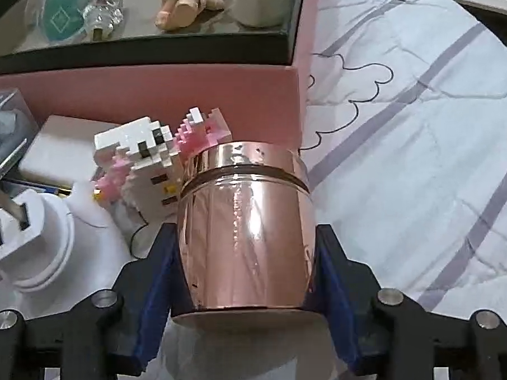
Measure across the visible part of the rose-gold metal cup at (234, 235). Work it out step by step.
Physical size ≈ 4.0 cm
Endpoints: (179, 233), (314, 238)
Size in the image = √((314 - 179)² + (238 - 233)²) = 135 px
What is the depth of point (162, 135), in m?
0.119
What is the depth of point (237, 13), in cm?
20.9
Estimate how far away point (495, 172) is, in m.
0.124
